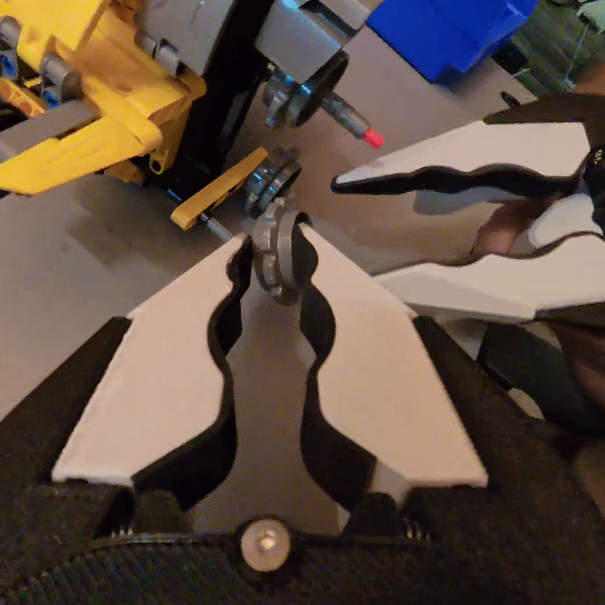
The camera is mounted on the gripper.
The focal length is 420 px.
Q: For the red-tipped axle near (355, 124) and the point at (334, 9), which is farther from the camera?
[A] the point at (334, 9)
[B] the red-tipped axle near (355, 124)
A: B
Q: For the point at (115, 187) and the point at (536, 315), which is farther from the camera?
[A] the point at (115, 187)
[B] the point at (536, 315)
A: A
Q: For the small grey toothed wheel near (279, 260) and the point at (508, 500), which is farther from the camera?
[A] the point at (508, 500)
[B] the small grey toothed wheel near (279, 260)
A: B
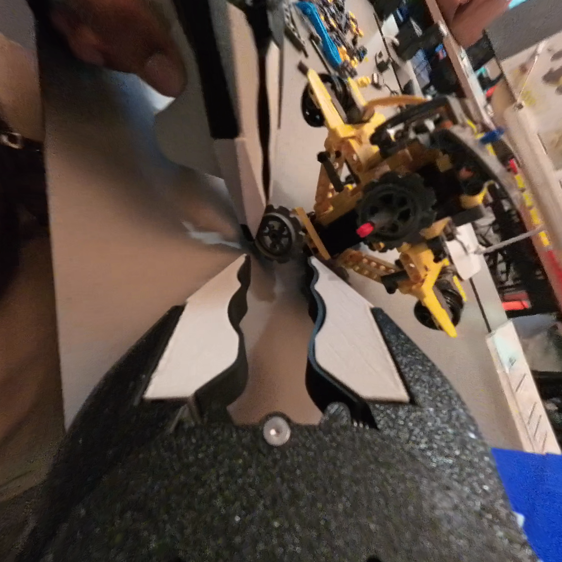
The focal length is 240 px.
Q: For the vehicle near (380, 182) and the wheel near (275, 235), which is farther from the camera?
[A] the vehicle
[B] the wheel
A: B
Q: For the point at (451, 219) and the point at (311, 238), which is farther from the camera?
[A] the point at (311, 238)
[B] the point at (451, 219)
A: A
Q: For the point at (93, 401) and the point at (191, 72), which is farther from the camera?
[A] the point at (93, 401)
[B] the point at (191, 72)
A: B
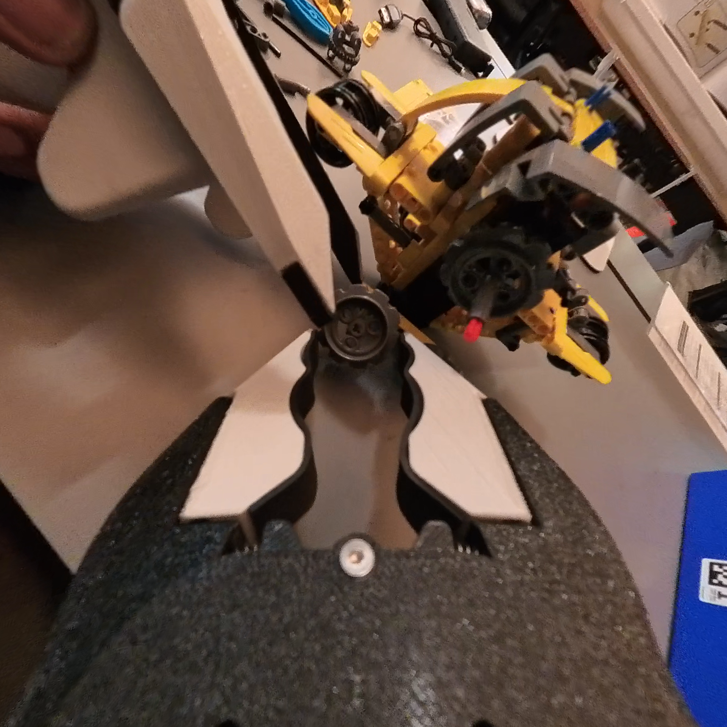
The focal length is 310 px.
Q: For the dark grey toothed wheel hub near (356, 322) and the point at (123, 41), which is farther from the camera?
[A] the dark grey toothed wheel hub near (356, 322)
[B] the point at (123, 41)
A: A
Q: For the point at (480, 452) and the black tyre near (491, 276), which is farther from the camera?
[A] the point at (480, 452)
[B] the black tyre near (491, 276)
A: B
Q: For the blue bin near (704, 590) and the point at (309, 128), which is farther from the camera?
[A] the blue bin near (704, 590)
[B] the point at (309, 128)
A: A
